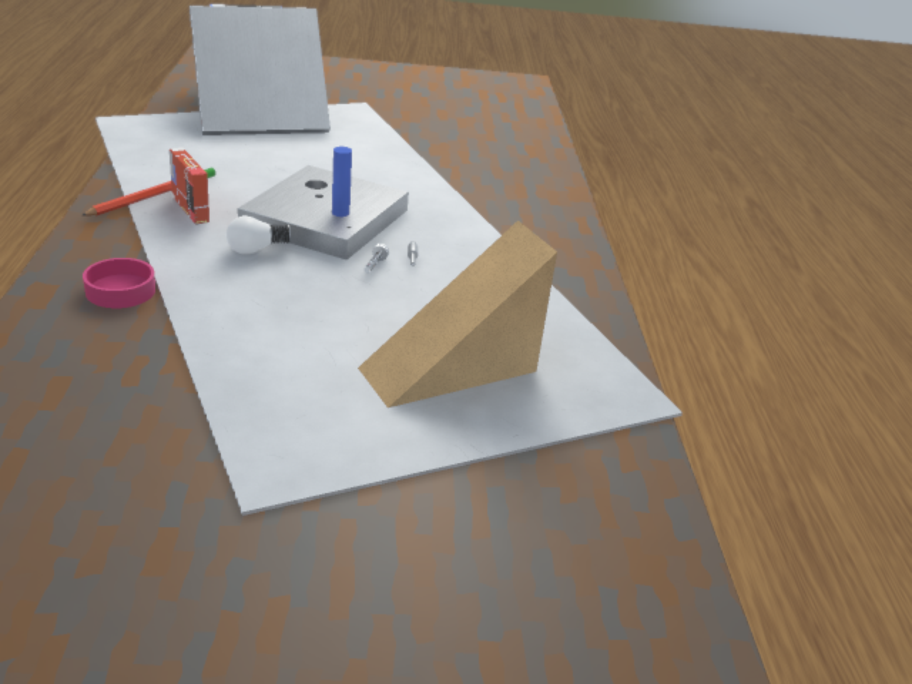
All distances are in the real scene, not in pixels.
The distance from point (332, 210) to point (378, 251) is 0.065 metres.
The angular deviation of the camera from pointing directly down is 57 degrees.
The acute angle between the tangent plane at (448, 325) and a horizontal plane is 39 degrees.
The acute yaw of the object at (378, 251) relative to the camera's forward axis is 11 degrees.
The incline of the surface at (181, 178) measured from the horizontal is 90 degrees.
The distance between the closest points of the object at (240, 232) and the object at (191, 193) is 0.049 metres.
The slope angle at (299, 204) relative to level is 0 degrees.
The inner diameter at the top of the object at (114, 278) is 0.048 metres.
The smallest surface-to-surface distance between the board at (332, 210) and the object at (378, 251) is 0.016 metres.
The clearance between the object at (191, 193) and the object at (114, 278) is 0.096 metres.
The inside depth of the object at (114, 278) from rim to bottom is 0.014 metres.
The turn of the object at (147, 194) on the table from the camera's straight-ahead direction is 33 degrees.
